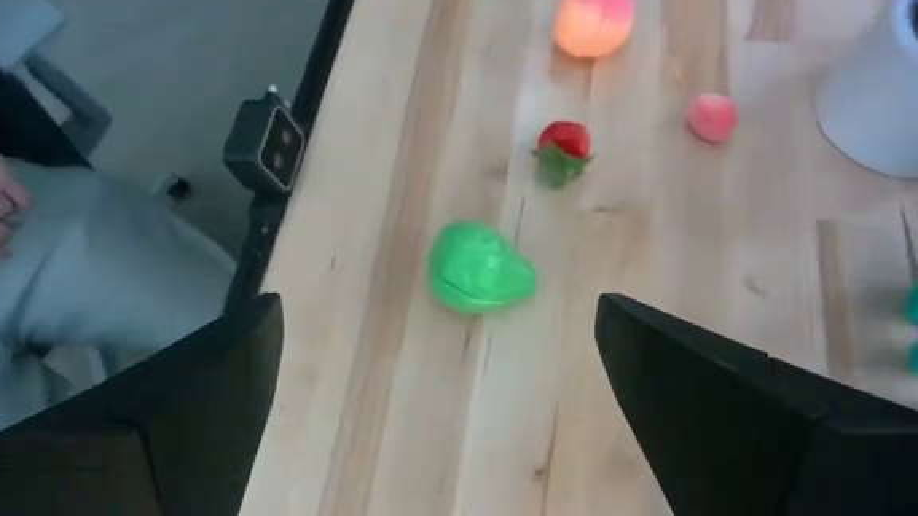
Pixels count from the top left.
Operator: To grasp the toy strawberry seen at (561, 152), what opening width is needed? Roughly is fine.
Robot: 41 mm.
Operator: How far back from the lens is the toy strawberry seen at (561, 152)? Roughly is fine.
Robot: 306 mm.
